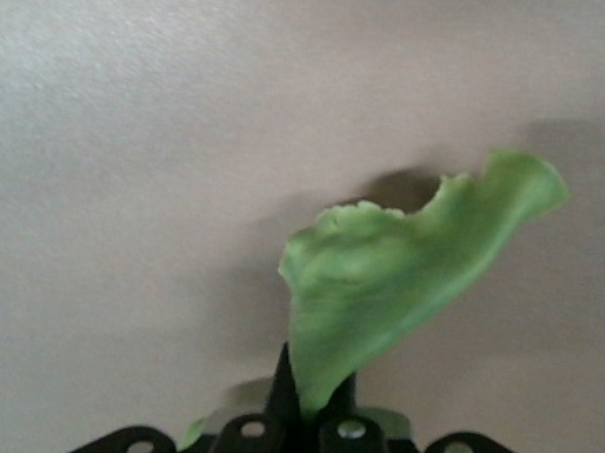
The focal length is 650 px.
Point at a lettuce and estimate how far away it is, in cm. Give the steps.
Pixel: (404, 268)
Endpoints: (288, 337), (514, 150)
Size in the image = sqrt((514 - 288)**2 + (337 - 150)**2) = 293 px
Physical size ~ 6.6 cm
Distance = focal length * physical size / size in the image = 650 * 6.6 / 293 = 14.6 cm
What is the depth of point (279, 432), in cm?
12.0
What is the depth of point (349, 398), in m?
0.136
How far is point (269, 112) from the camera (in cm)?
16.6
